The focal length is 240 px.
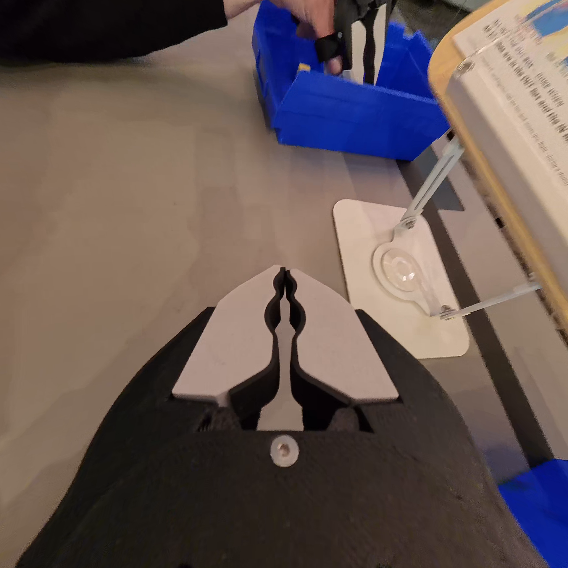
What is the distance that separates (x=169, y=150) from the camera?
0.297 m

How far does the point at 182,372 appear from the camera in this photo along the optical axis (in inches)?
2.77

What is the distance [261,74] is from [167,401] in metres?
0.452

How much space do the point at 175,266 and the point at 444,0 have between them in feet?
21.697

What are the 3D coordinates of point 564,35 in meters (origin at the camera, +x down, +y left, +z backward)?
(-0.182, -0.206, -0.175)

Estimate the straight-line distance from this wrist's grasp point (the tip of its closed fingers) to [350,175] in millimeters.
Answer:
307

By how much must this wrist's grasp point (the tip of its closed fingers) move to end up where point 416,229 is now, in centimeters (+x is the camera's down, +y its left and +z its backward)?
(-7.7, -20.5, -22.4)

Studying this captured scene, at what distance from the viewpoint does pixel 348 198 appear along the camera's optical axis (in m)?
0.358

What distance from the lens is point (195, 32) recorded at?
0.313m

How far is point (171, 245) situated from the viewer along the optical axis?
250 millimetres

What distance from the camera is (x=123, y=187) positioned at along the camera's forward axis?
0.259 meters

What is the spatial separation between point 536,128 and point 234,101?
368 mm

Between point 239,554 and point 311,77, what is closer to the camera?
point 239,554

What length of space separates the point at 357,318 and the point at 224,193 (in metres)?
0.261

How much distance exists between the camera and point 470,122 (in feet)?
0.611

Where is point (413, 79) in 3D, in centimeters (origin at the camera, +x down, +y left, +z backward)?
(-37.4, -23.8, -43.7)

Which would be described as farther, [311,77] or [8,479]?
[311,77]

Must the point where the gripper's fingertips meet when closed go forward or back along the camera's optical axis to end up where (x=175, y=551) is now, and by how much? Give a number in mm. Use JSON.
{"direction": "back", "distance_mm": 107}

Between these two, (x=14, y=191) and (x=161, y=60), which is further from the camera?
(x=161, y=60)

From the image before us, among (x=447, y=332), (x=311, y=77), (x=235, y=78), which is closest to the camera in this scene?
(x=311, y=77)

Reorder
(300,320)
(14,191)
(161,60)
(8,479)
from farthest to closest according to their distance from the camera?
(161,60) → (14,191) → (8,479) → (300,320)

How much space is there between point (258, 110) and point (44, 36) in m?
0.252

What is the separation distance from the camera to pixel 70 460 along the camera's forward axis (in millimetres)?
167

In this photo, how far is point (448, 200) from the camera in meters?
0.433

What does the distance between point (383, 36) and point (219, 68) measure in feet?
0.821

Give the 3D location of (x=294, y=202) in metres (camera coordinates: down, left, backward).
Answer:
(-0.111, -0.014, -0.324)

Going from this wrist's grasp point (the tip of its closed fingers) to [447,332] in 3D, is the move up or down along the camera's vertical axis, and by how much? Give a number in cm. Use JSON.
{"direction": "down", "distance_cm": 7.0}
